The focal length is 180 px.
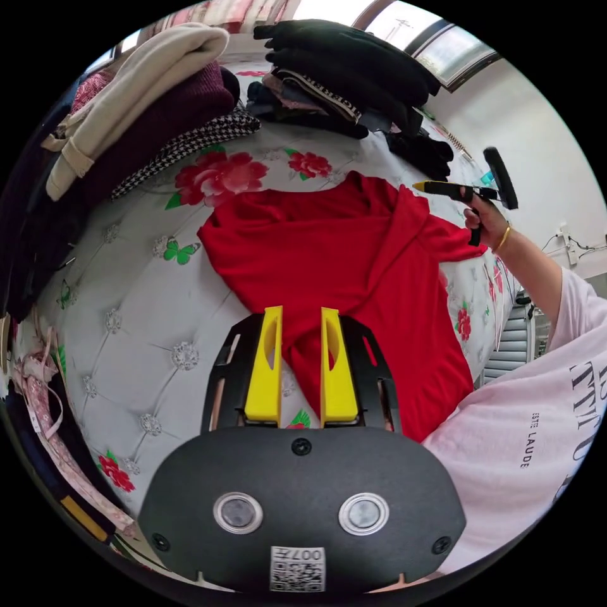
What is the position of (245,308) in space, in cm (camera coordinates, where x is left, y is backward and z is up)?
(6.5, -18.8, 0.1)

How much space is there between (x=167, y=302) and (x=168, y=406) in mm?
119

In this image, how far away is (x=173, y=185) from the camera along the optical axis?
17.7 cm

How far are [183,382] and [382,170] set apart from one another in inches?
19.74

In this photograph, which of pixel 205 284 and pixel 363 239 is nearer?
pixel 205 284

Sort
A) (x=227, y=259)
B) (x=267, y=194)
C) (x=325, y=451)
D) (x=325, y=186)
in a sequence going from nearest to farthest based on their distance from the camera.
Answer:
(x=325, y=451) → (x=227, y=259) → (x=267, y=194) → (x=325, y=186)

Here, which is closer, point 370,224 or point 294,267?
point 294,267

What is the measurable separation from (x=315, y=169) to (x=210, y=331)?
28.8cm

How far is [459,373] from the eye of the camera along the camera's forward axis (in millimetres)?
262

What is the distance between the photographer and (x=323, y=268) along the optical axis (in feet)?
0.694

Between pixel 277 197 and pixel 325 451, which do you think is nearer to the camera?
pixel 325 451

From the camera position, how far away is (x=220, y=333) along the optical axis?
0.582 feet

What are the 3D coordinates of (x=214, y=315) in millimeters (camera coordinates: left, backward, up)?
(97, -178, -6)

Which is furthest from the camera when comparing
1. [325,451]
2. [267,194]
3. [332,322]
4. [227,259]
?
[267,194]

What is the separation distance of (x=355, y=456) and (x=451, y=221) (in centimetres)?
56.6

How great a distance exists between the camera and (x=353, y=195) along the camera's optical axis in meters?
0.244

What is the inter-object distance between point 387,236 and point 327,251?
11.4cm

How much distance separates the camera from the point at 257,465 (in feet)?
0.131

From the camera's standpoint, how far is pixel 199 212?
0.185m

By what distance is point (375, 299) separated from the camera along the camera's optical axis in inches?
8.81

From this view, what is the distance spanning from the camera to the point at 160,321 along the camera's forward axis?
6.27 inches

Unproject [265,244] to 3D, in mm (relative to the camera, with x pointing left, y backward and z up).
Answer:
(46, -194, 75)

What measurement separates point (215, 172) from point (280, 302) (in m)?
0.219
